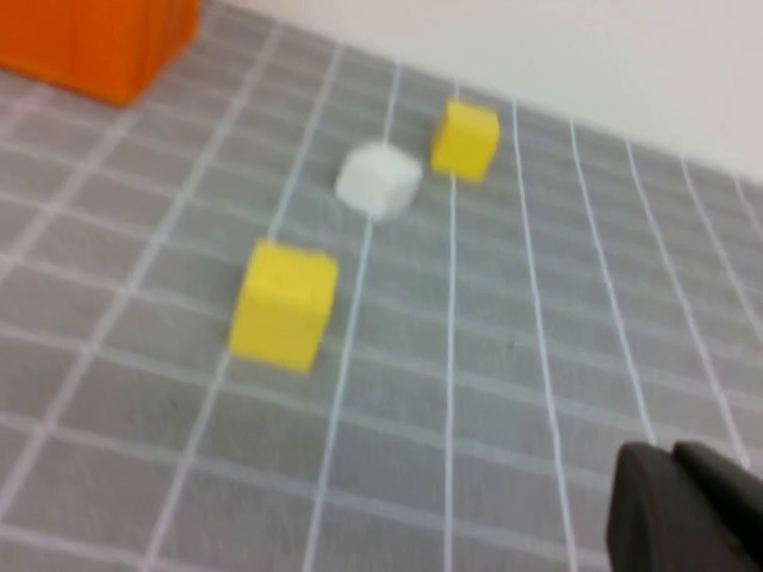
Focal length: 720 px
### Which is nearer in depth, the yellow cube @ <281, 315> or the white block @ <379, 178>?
the yellow cube

